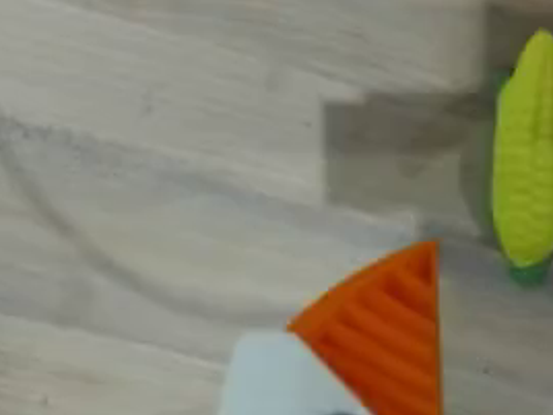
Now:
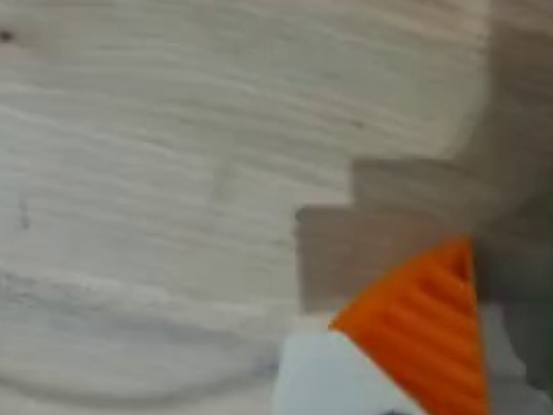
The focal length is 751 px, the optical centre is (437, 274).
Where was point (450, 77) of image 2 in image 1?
[426, 6]
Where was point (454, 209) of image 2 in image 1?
[432, 100]
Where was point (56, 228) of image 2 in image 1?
[168, 113]
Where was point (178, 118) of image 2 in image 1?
[253, 35]
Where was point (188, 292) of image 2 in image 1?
[252, 162]
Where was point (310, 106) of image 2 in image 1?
[337, 26]
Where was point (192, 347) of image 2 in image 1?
[252, 208]
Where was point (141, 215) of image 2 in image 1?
[224, 104]
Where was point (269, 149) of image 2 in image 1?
[309, 56]
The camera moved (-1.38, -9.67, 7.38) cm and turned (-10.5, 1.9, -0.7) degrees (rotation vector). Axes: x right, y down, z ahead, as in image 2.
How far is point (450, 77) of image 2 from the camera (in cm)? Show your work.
Match in image 1: (426, 6)
Lens distortion: small
Corrected for the turn = (426, 6) rotated by (10.5, -1.9, 0.7) degrees = (403, -163)
Parallax in y = -163 - 77 = -240 px
Pixels from centre = -163 - 274 = -437 px
Depth = (focal length × move down - pixels from centre × move ahead) / parallax = (751 × (-9.67) - (-437) × 7.38) / (-240) = (-7262.17 - (-3225.06)) / (-240) = -4037.11 / (-240) = 16.8 cm
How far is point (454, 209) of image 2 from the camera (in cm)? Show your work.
Match in image 1: (432, 100)
Lens distortion: small
Corrected for the turn = (432, 100) rotated by (10.5, -1.9, 0.7) degrees = (409, -54)
Parallax in y = -54 - 209 = -263 px
Pixels from centre = -54 - 274 = -328 px
Depth = (focal length × move down - pixels from centre × move ahead) / parallax = (751 × (-9.67) - (-328) × 7.38) / (-263) = (-7262.17 - (-2420.64)) / (-263) = -4841.53 / (-263) = 18.4 cm
